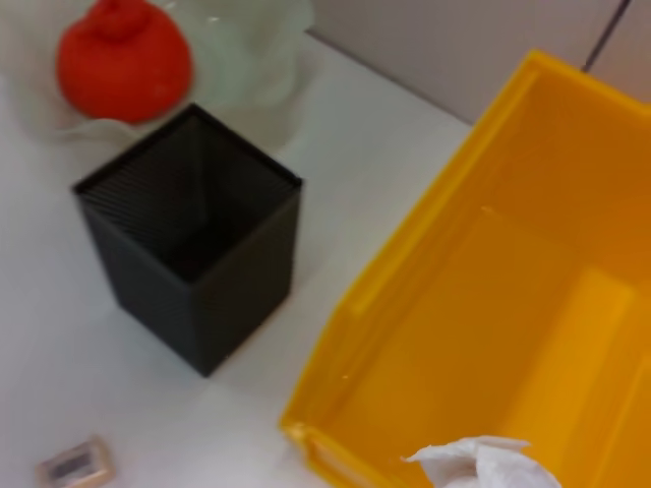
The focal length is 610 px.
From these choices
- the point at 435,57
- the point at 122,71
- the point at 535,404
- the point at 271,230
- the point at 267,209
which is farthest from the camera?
the point at 435,57

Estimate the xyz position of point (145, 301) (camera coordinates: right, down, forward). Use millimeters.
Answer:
(-92, 28, 305)

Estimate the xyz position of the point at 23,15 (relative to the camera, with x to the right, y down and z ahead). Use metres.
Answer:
(-0.209, -0.156, 0.421)

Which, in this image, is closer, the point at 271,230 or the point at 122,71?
the point at 271,230

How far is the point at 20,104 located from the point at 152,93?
0.077 metres

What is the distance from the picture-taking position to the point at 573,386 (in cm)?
35.5

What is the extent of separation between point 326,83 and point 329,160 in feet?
0.238

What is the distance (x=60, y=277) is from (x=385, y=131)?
9.27 inches

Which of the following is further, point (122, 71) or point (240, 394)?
point (122, 71)

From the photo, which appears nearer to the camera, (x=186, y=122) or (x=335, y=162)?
(x=186, y=122)

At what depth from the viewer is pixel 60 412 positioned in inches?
12.59

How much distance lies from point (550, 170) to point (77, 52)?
11.71 inches

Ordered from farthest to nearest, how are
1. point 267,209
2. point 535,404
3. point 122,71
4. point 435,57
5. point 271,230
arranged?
1. point 435,57
2. point 122,71
3. point 535,404
4. point 267,209
5. point 271,230

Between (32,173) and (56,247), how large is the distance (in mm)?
60

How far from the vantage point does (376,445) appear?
12.87 inches

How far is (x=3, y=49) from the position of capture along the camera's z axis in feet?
1.288

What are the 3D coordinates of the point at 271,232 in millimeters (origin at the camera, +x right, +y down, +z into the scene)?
(-28, -6, 275)

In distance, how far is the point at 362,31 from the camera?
0.456m

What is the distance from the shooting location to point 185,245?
1.200 ft

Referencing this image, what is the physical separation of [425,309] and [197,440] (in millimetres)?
149

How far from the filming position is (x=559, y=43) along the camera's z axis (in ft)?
1.222

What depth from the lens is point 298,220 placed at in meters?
0.295

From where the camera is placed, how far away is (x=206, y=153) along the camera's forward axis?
31.1 centimetres
